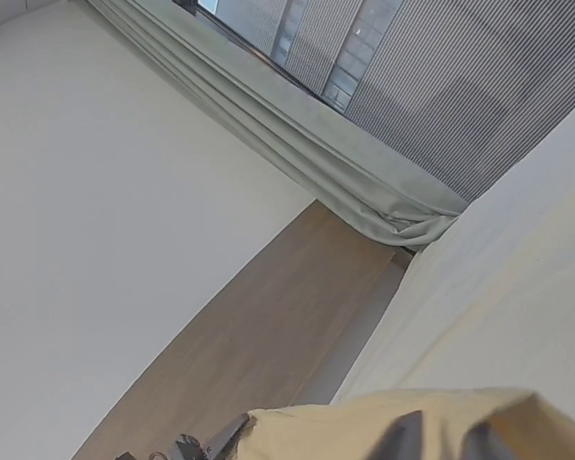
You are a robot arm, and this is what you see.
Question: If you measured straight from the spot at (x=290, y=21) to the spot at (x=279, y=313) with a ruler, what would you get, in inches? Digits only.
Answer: 42.6

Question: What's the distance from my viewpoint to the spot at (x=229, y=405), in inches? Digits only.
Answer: 40.5

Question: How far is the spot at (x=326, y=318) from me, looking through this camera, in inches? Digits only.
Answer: 47.2

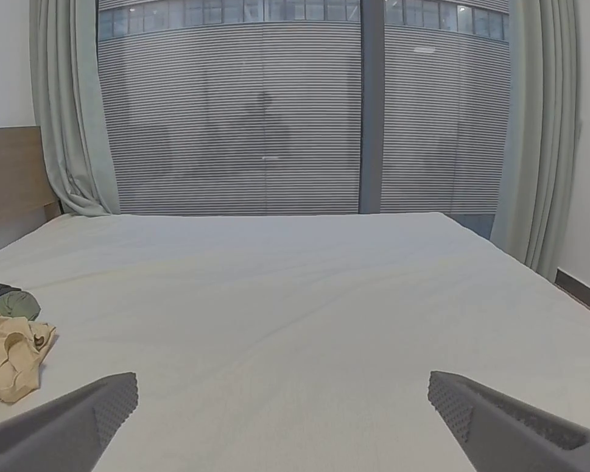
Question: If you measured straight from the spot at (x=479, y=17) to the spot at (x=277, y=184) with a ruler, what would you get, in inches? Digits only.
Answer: 54.2

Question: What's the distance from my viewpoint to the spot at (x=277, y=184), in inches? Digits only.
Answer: 63.2

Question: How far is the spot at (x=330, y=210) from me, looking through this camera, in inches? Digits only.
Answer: 65.4

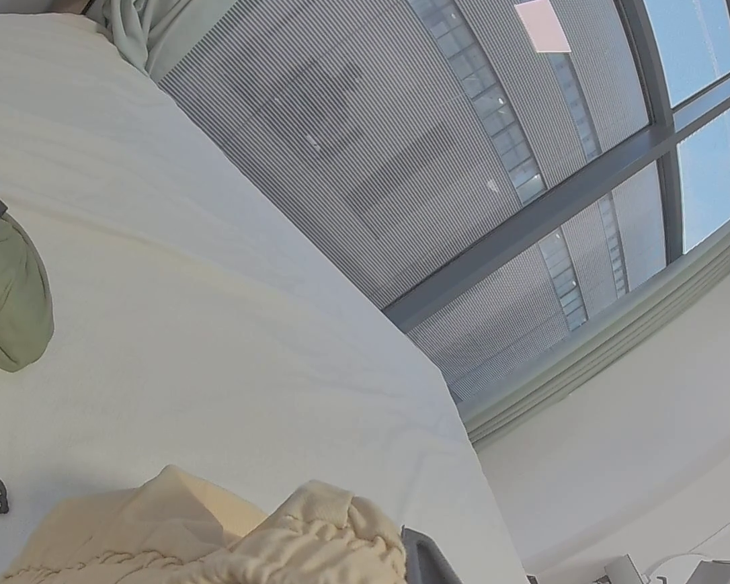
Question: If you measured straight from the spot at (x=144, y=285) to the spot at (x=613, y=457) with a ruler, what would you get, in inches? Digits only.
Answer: 89.6

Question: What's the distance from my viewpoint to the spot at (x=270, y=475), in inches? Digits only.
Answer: 14.4

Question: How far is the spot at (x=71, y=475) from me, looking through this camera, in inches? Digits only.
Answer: 7.5

